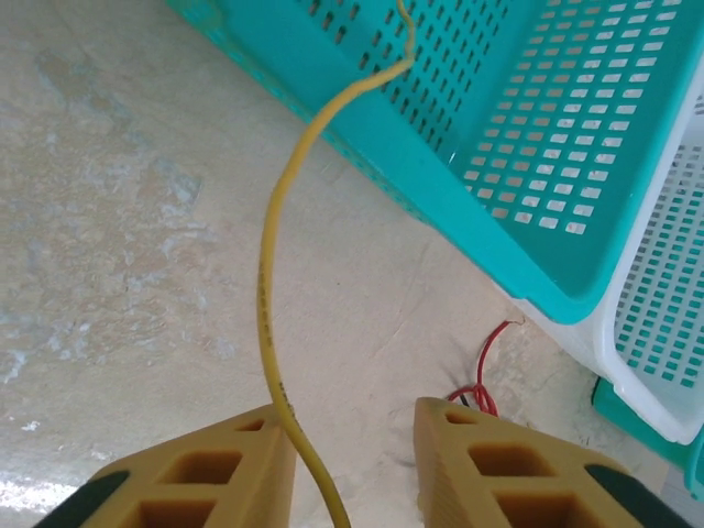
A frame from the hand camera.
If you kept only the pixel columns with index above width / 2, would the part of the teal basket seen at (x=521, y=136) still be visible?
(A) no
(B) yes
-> (B)
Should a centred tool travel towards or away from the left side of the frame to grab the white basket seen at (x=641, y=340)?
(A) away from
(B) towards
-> (A)
